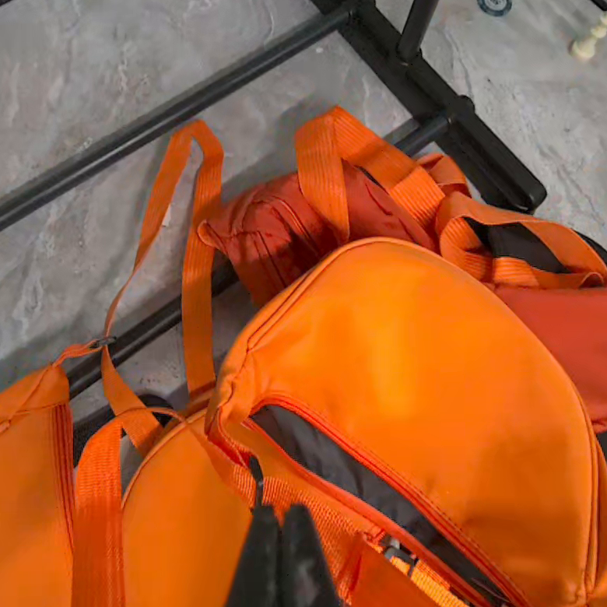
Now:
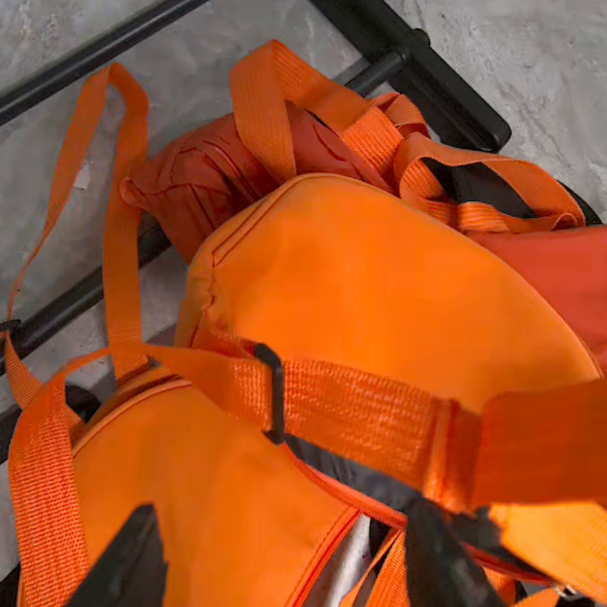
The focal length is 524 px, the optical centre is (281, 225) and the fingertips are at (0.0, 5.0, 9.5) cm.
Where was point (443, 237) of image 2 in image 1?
[472, 303]
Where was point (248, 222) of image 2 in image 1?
[294, 295]
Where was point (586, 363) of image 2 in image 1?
[584, 435]
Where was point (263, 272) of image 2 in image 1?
[301, 338]
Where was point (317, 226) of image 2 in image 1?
[357, 294]
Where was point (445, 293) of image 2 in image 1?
[467, 357]
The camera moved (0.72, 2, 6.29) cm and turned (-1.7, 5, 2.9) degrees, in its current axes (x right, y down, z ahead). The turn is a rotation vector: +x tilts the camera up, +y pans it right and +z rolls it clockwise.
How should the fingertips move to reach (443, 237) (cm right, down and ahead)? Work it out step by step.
Same point in image 1: (472, 303)
Lens distortion: small, but non-square pixels can throw off triangulation
Depth: about 25.2 cm
Right of the camera = (x - centre x) * depth / focal length = (443 - 281) * 25.2 / 524 = 7.8 cm
Down from the camera = (y - centre y) * depth / focal length = (237 - 225) * 25.2 / 524 = 0.6 cm
Offset = (right, down, depth) - fingertips = (7.8, 0.6, 25.2) - (0.0, 5.0, 9.5) = (7.8, -4.4, 15.7) cm
Would the fingertips close on that exact spot? no
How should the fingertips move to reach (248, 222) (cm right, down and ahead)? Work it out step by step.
Same point in image 1: (294, 295)
Lens distortion: small, but non-square pixels can throw off triangulation
Depth: about 26.1 cm
Right of the camera = (x - centre x) * depth / focal length = (248 - 281) * 26.1 / 524 = -1.6 cm
Down from the camera = (y - centre y) * depth / focal length = (222 - 225) * 26.1 / 524 = -0.1 cm
Offset = (right, down, depth) - fingertips = (-1.6, -0.1, 26.1) - (0.0, 5.0, 9.5) = (-1.6, -5.1, 16.6) cm
Would the fingertips close on that exact spot? no
